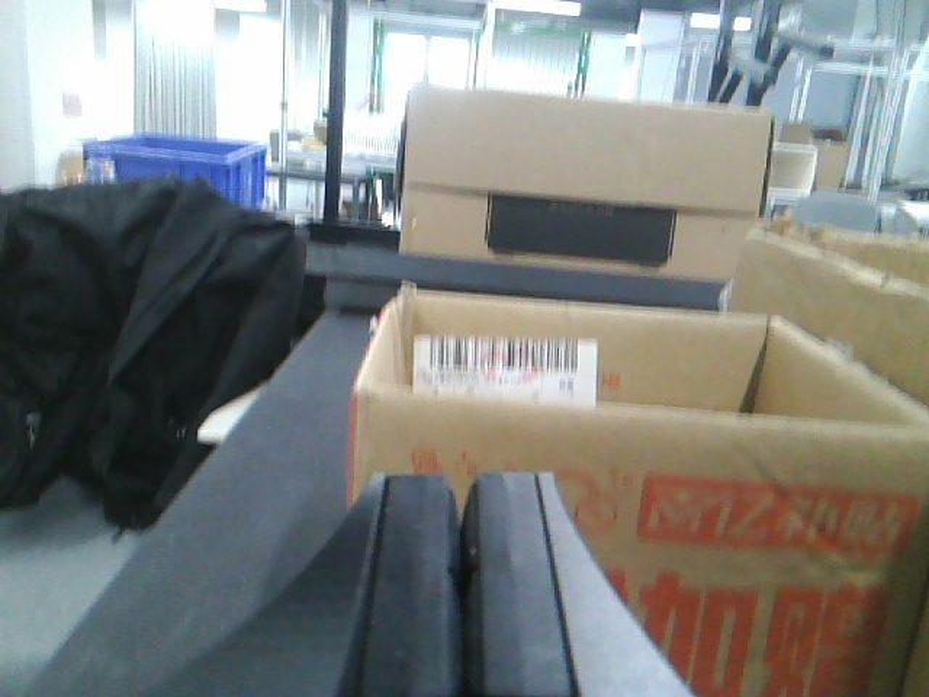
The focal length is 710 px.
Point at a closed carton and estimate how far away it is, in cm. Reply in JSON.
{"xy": [581, 174], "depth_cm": 95.6}
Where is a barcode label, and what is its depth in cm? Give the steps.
Location: (504, 371)
Edge pixels: (414, 363), (596, 372)
Apparent size = √((596 − 414)² + (372 − 363)²) = 182 px
Physical size ≈ 9.8 cm
Distance = focal length × physical size ÷ apparent size = 710 × 9.8 ÷ 182 = 38.2 cm
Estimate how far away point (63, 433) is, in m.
1.049
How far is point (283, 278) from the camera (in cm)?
104.8
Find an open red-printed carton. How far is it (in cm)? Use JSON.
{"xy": [755, 552], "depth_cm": 24.4}
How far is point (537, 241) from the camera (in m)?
0.976
